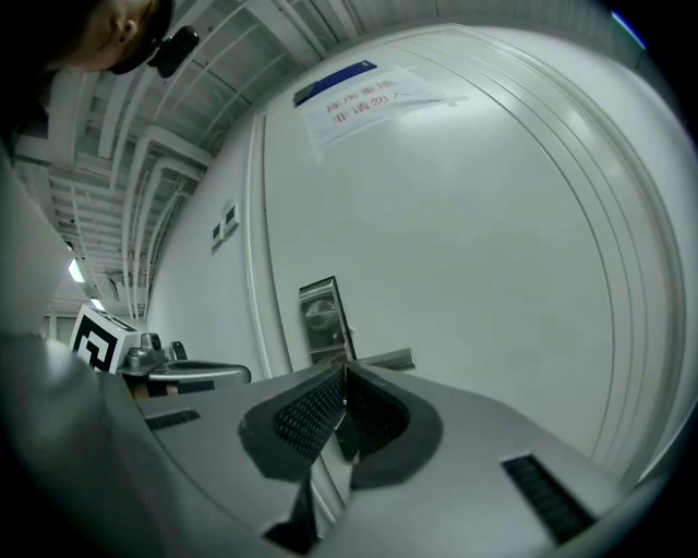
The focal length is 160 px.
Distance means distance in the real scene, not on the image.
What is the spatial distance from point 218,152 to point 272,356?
1.286m

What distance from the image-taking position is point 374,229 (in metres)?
0.235

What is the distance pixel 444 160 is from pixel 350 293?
0.841 feet

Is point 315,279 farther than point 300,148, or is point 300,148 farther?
point 300,148

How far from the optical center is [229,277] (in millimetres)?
456

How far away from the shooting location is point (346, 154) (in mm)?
267

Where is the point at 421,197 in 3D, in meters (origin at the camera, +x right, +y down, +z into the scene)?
(0.106, -0.124, 0.212)

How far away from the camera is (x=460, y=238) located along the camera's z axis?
18.9cm

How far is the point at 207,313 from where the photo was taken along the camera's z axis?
1.712 feet

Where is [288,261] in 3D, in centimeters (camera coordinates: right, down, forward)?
(-10.9, -4.1, 29.1)

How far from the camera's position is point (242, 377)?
0.502ft

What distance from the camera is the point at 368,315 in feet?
0.748

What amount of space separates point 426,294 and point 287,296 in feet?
0.746

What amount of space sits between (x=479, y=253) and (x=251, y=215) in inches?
20.01

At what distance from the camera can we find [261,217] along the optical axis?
37.8cm

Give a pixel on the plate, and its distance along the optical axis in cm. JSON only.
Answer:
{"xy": [323, 316], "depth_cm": 24.4}

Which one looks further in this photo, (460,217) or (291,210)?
(291,210)

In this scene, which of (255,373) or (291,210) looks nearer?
(291,210)
